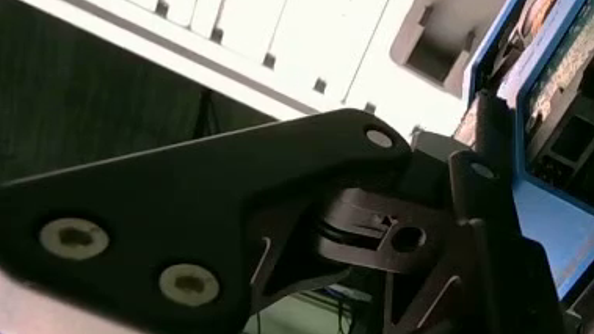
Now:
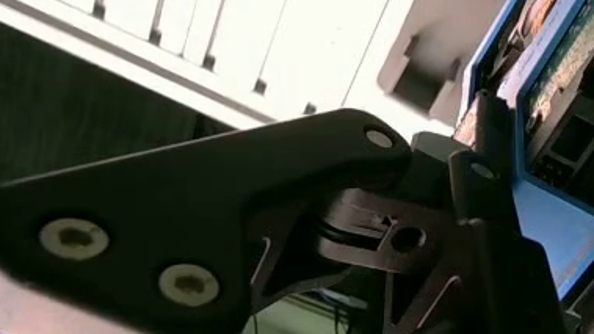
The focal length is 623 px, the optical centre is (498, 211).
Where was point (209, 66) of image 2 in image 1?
[217, 39]
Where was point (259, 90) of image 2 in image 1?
[268, 64]
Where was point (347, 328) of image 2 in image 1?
[350, 322]
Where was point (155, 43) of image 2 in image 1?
[162, 15]
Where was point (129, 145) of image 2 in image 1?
[131, 136]
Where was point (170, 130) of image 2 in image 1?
[172, 122]
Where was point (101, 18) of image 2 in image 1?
out of view
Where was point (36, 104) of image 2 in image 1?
[38, 95]
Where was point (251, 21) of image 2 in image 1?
out of view
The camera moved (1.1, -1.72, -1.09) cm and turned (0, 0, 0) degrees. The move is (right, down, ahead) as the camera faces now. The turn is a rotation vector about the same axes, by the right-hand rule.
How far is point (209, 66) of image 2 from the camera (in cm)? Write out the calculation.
Same point in image 1: (217, 39)
Lens distortion: small
Corrected for the turn = (217, 39) rotated by (0, 0, 0) degrees = (217, 39)
Shift in y = 39 - 66 = -27 px
Pixels from centre = 39 - 211 = -172 px
Depth = (focal length × move down - pixels from centre × move ahead) / shift = (623 × (-1.72) - (-172) × (-1.09)) / (-27) = (-1071.56 - 187.48) / (-27) = -1259.04 / (-27) = 46.6 cm
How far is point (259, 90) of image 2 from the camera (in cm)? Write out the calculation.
Same point in image 1: (268, 64)
Lens distortion: small
Corrected for the turn = (268, 64) rotated by (0, 0, 0) degrees = (268, 64)
Shift in y = 64 - 90 = -26 px
Pixels from centre = 64 - 211 = -147 px
Depth = (focal length × move down - pixels from centre × move ahead) / shift = (623 × (-1.72) - (-147) × (-1.09)) / (-26) = (-1071.56 - 160.23) / (-26) = -1231.79 / (-26) = 47.4 cm
